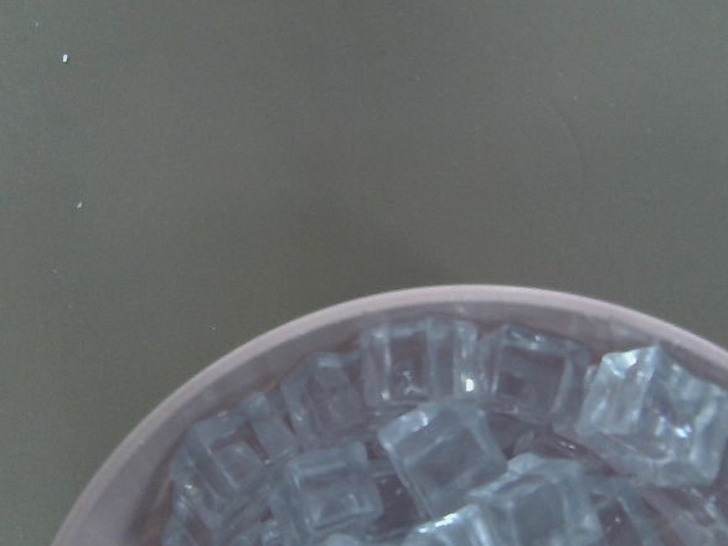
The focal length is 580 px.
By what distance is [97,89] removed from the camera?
0.760 ft

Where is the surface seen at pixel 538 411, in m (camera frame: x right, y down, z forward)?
(0.048, 0.038, 0.157)

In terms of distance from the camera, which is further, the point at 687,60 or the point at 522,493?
the point at 687,60

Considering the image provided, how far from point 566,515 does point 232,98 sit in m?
0.18

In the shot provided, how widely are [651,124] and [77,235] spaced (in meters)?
0.23

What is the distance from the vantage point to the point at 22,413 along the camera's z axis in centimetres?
22.6

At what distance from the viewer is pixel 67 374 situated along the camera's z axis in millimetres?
226

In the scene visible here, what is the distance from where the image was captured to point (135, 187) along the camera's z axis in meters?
0.23

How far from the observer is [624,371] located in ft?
0.45

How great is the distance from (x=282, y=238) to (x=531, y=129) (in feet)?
0.34

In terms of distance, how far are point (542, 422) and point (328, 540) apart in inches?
2.56

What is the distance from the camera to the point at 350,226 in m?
0.22

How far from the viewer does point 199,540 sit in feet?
0.51

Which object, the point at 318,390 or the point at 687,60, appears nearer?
the point at 318,390

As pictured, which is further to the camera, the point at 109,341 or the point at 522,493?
the point at 109,341

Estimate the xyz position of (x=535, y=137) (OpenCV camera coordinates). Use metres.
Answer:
(0.065, -0.052, 0.219)

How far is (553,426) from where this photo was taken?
156 mm

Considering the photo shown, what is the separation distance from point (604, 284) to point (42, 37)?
24.4 centimetres

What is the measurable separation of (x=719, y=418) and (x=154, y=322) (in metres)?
0.19

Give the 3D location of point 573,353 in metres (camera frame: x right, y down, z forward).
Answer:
(0.058, 0.022, 0.159)

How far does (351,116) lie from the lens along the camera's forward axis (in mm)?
224
